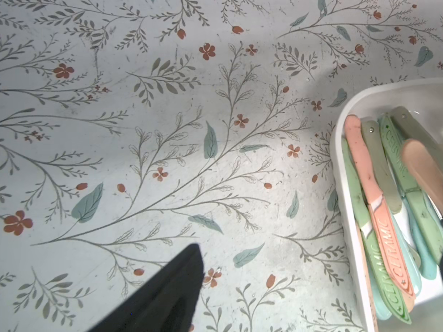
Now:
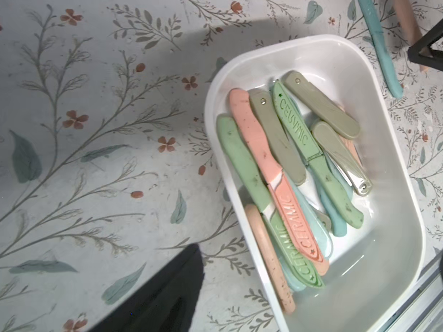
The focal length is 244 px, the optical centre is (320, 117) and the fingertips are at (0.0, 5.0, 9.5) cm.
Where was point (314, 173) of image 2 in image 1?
[409, 206]
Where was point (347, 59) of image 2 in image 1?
out of view
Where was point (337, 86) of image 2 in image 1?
[441, 126]
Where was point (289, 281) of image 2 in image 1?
[376, 303]
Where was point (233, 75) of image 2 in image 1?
[357, 103]
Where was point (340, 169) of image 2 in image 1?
[436, 208]
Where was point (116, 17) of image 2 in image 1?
[276, 51]
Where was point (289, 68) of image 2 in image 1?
[398, 104]
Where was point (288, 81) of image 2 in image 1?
[395, 115]
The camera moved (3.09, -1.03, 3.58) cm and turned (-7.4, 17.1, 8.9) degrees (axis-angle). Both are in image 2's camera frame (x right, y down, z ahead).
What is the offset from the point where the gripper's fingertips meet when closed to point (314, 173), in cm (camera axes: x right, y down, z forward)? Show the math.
Same point in image 1: (409, 206)
Lens distortion: small
Without the rotation = (409, 206) rotated by (7.4, -17.1, -8.9) degrees = (340, 159)
Shift in x = 340 − 314 = 26 px
Pixels from centre = 340 − 320 = 20 px
Depth = (focal length × move right − pixels from centre × move ahead) ÷ shift = (244 × 3.09 − 20 × 3.58) ÷ 26 = (753.96 − 71.6) ÷ 26 = 682.36 ÷ 26 = 26.2 cm
Right of the camera ≈ -0.6 cm
Down from the camera ≈ 5.7 cm
Offset = (right, down, depth) − fingertips = (-0.6, 5.7, 26.2) − (0.0, 5.0, 9.5) = (-0.6, 0.7, 16.7) cm
If I closed now, would that point be between the fingertips? no
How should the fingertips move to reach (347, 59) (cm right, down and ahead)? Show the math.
Same point in image 1: out of view, so can't triangulate
Estimated depth ≈ 24.9 cm
Right of the camera ≈ 2.8 cm
Down from the camera ≈ -5.5 cm
Offset = (right, down, depth) − fingertips = (2.8, -5.5, 24.9) − (0.0, 5.0, 9.5) = (2.8, -10.5, 15.4) cm
If I closed now, would that point be between the fingertips? no
